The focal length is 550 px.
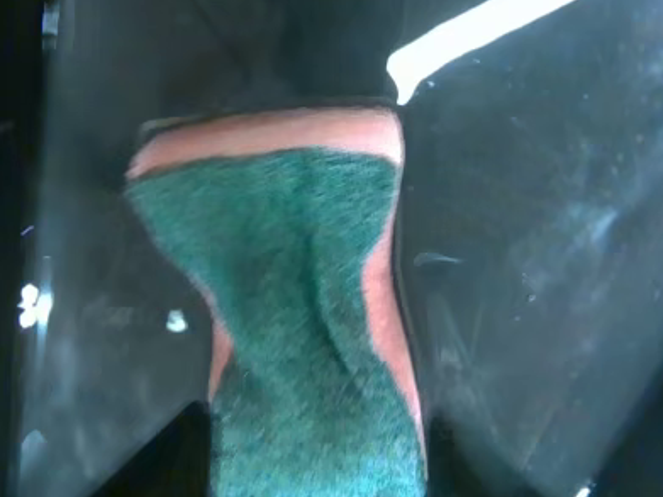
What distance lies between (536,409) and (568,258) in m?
0.047

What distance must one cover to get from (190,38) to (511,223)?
86 mm

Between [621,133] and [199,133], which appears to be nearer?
[199,133]

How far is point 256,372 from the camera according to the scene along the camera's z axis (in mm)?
117

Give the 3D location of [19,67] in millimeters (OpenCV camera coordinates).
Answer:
(-65, -38, 111)

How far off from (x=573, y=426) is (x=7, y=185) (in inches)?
6.35

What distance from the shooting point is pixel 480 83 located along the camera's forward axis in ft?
0.396

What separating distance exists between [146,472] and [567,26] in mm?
114

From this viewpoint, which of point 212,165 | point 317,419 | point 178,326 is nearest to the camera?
point 212,165

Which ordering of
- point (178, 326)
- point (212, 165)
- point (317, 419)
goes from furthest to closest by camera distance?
point (178, 326) → point (317, 419) → point (212, 165)

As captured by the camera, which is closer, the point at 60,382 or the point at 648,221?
the point at 648,221

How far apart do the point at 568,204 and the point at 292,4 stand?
79 mm

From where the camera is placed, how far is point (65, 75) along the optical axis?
0.395ft

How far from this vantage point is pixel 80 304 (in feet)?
0.476

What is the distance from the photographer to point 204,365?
15.3 centimetres

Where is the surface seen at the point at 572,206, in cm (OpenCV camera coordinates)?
(5.8, -1.0, 13.2)

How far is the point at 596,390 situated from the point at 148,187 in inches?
5.14

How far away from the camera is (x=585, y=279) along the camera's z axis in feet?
0.460

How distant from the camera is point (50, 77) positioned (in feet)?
0.394

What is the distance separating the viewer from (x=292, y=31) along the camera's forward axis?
116mm

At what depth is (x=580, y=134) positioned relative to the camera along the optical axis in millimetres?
125

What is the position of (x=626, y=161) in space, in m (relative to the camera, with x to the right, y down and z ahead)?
(0.068, -0.020, 0.128)

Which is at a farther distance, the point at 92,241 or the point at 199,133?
the point at 92,241
